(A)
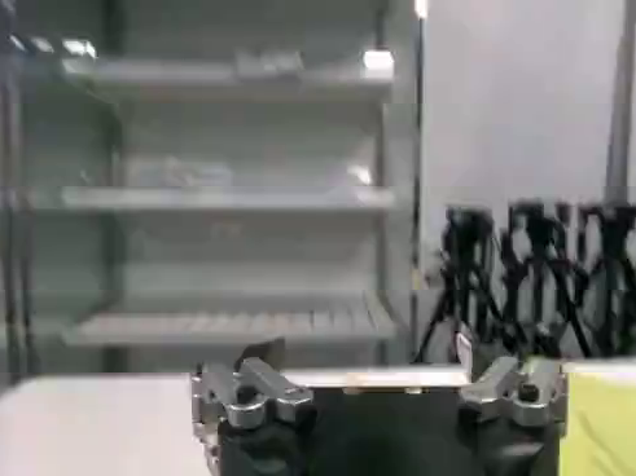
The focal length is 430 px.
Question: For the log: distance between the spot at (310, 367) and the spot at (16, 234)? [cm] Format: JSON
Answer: {"result_cm": 93}

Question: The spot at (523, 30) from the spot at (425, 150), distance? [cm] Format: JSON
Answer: {"result_cm": 64}

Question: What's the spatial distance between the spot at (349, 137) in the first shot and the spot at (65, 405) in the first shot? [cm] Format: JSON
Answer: {"result_cm": 118}

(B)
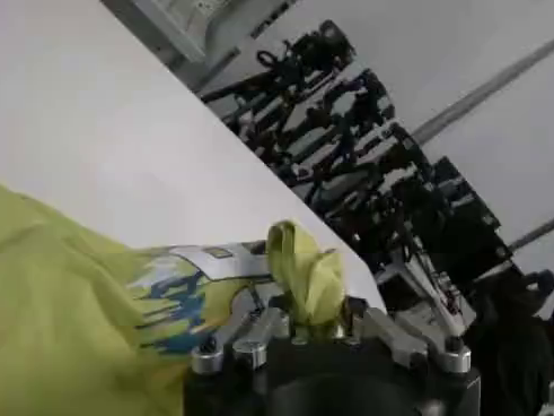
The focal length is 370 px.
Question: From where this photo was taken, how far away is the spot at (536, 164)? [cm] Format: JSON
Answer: {"result_cm": 214}

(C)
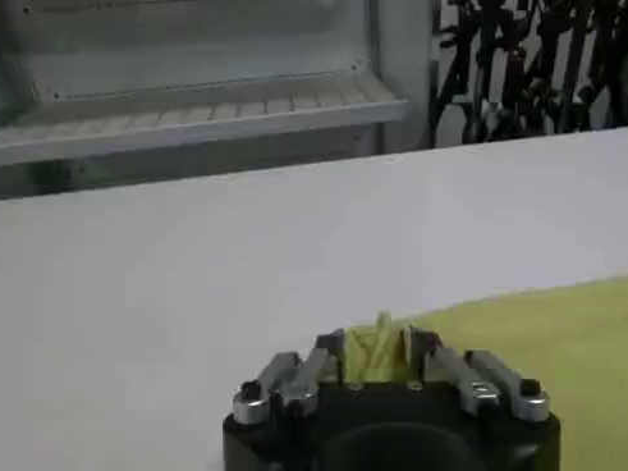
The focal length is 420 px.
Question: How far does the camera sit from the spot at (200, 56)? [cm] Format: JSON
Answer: {"result_cm": 114}

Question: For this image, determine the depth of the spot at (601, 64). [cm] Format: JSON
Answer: {"result_cm": 115}

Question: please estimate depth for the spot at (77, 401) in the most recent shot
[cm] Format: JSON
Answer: {"result_cm": 23}

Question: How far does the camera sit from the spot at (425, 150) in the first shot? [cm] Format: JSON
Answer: {"result_cm": 172}

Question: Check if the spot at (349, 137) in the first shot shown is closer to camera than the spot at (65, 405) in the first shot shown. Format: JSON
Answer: {"result": false}

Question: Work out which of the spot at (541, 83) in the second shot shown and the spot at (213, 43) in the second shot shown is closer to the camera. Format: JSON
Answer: {"result": "spot at (213, 43) in the second shot shown"}

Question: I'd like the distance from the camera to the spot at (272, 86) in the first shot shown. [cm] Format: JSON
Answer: {"result_cm": 122}

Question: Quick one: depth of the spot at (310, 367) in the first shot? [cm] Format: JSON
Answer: {"result_cm": 148}

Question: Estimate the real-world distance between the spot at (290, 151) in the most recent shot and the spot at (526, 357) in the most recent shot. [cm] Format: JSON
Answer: {"result_cm": 104}

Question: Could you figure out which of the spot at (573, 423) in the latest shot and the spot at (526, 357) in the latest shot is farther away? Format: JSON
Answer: {"result": "spot at (526, 357) in the latest shot"}

